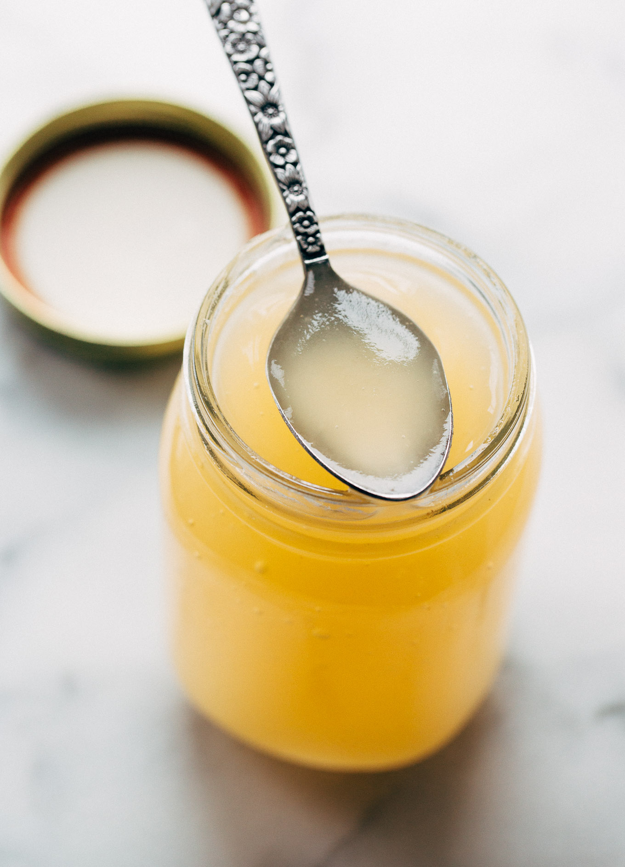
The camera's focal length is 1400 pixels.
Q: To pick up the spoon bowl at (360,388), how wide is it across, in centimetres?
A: about 3.4 cm
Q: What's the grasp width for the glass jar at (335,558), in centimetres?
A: about 7.6 cm
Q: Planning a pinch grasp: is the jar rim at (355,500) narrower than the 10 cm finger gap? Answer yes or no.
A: yes
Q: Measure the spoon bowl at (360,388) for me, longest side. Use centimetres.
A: about 5.1 cm
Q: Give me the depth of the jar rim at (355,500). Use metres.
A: about 0.271 m
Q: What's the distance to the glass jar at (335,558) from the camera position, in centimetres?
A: about 28.8 cm
